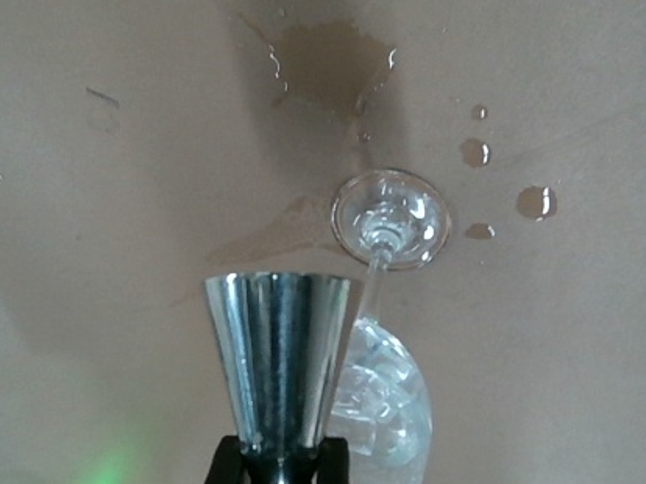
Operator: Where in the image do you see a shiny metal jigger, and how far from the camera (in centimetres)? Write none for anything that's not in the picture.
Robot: [273, 356], 14 cm
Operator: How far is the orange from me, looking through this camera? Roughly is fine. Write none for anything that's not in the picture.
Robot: none
